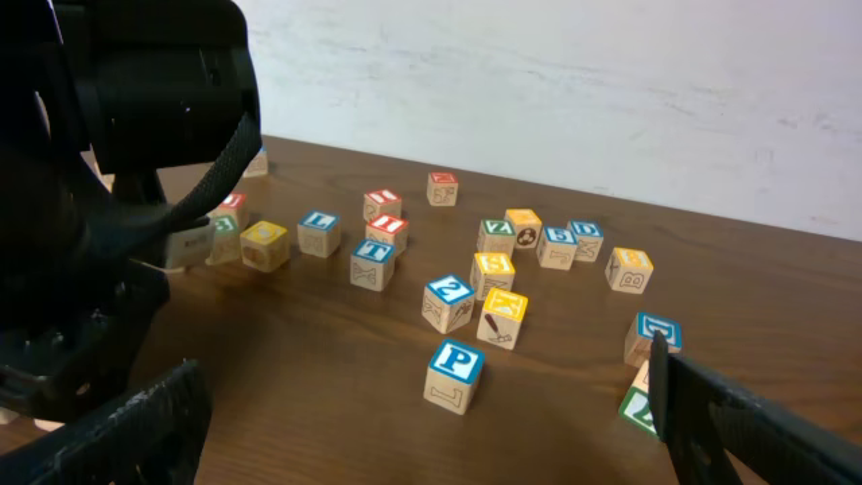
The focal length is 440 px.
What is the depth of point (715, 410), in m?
0.076
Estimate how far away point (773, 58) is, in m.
0.485
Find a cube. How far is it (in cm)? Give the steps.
Pixel: (459, 359)
Opposite edges: (440, 405), (465, 345)
Size in pixels = sqrt((465 - 440)^2 + (405 - 345)^2) = 65 px
True size ≈ 4.2 cm
Depth = focal length * true size / size in pixels = 440 * 4.2 / 65 = 28.4 cm
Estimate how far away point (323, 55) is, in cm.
58.0
